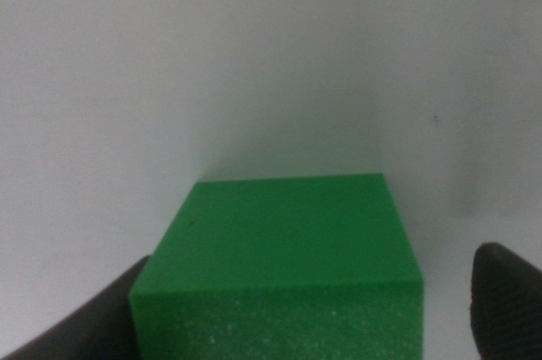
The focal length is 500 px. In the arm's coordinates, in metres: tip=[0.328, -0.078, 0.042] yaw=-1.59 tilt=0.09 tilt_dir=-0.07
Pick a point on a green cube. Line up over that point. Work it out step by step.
Green cube: pixel (287, 261)
Going straight down, the gripper lands at: (328, 250)
Error right in the image ≈ -0.008 m
Error up in the image ≈ 0.018 m (measured in the arm's xy plane; from this camera angle, the point appears below the landing spot)
Image right, in the arm's axes = (cos(yaw), sin(yaw)) = (cos(-1.59), sin(-1.59)) = (-0.019, -1.000)
Image up, in the arm's axes = (-sin(yaw), cos(yaw)) = (1.000, -0.019)
Move = error right × image right + error up × image up = -0.008 × (-0.019, -1.000) + 0.018 × (1.000, -0.019) = (0.018, 0.008) m
New position = tip + move = (0.328, -0.078) + (0.018, 0.008) = (0.346, -0.070) m
Length of the move = √(0.018² + 0.008²) = 0.01970 m
Lined up before the move (within 0.02 m)? 0.01970 < 0.02, so yes
